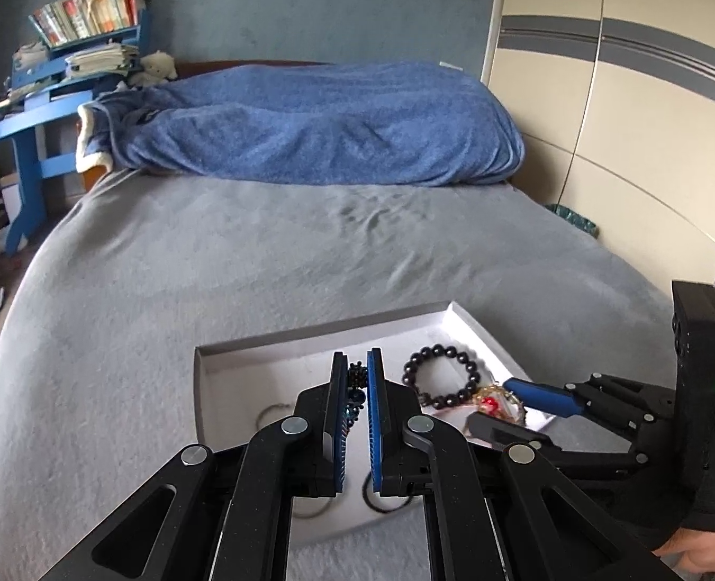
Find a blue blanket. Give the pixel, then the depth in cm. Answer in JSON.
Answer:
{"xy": [317, 127], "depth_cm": 80.0}

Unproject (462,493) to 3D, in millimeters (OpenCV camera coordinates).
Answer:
(21, 42, 55)

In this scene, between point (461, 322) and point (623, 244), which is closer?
point (461, 322)

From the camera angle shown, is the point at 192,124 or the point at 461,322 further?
the point at 192,124

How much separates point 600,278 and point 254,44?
1630 mm

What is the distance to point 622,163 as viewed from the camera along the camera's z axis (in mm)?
950

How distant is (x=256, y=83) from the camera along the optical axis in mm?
869

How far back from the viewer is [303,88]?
0.891 m

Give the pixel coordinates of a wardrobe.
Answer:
[649,90]

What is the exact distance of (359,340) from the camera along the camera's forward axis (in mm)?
344

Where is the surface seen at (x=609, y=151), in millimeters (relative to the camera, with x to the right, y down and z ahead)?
(1089, -589, 995)

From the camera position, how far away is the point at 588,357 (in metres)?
0.364

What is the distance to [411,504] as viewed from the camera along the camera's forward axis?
8.29 inches

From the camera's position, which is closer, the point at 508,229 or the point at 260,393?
the point at 260,393

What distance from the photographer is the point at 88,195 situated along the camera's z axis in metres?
0.504

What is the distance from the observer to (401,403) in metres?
0.096

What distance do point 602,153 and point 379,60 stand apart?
3.919 feet

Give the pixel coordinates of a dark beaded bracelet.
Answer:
(355, 387)

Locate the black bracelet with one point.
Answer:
(443, 377)

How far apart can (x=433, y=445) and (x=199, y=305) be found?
14.33 inches

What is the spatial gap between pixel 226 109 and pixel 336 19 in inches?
38.21
